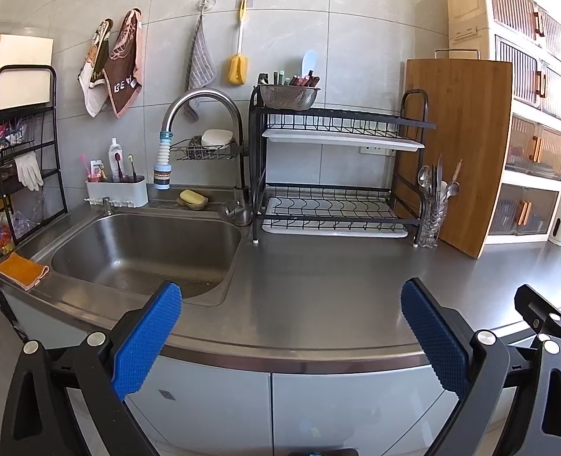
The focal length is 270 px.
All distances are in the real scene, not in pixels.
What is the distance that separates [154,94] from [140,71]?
95mm

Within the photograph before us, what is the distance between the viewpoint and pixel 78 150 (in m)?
0.822

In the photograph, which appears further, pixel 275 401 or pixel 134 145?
pixel 134 145

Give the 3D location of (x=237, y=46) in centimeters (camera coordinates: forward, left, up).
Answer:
(65.0, 13.1, 51.9)

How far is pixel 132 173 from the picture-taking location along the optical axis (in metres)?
0.809

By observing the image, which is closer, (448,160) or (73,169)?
(448,160)

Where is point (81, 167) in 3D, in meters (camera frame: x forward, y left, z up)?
(0.851, 0.800, 0.221)

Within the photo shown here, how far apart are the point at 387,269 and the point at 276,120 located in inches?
20.34

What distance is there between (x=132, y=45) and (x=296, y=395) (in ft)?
3.355

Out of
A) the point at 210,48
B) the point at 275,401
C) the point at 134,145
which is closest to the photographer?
the point at 275,401

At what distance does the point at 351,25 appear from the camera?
0.611 m

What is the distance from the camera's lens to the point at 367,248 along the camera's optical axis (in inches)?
24.52

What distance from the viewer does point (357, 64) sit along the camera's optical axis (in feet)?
2.180

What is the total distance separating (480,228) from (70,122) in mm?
1413

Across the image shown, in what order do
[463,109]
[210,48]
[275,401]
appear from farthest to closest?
1. [210,48]
2. [463,109]
3. [275,401]

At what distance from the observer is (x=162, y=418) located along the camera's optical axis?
0.546m

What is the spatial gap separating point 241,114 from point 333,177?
0.342 metres

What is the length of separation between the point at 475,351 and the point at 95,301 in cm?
53.8

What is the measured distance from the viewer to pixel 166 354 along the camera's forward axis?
0.357 meters

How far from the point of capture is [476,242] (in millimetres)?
550

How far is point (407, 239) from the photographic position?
26.16 inches

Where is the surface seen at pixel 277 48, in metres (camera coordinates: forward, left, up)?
(0.659, 0.015, 0.517)
